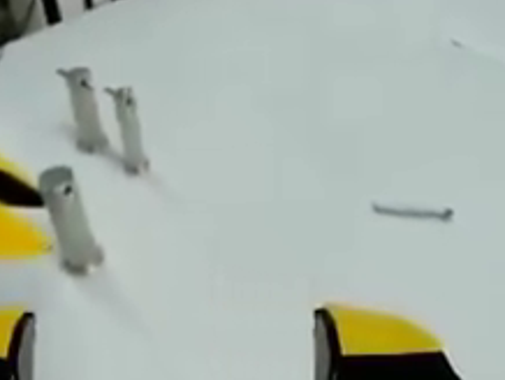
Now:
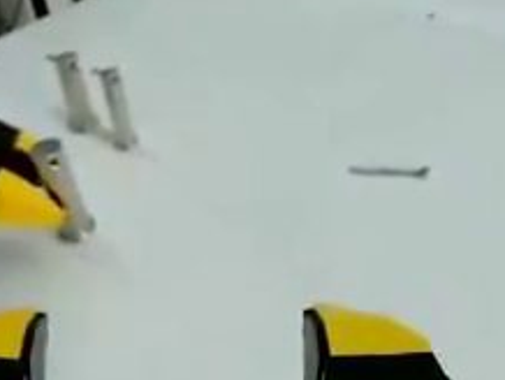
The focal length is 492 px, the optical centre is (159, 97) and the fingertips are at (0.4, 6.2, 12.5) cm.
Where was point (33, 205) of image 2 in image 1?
[14, 232]
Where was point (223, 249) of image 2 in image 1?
[236, 285]
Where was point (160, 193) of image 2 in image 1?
[171, 221]
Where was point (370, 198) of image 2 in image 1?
[389, 235]
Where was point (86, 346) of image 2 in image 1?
out of view
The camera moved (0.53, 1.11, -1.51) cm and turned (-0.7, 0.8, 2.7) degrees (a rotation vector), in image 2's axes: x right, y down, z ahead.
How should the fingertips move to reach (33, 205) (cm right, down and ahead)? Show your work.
Match in image 1: (14, 232)
Lens distortion: too large to triangulate
Depth by eye ≈ 25.4 cm
Right of the camera ≈ -6.8 cm
Down from the camera ≈ 5.8 cm
Offset = (right, down, depth) − fingertips = (-6.8, 5.8, 25.4) − (0.4, 6.2, 12.5) = (-7.2, -0.4, 12.9) cm
Between the fingers? no
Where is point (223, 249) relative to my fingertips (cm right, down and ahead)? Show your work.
Match in image 1: (236, 285)
Lens distortion: too large to triangulate
Depth by eye ≈ 26.4 cm
Right of the camera ≈ 3.6 cm
Down from the camera ≈ 8.5 cm
Offset = (right, down, depth) − fingertips = (3.6, 8.5, 26.4) − (0.4, 6.2, 12.5) = (3.2, 2.3, 13.9) cm
Between the fingers? no
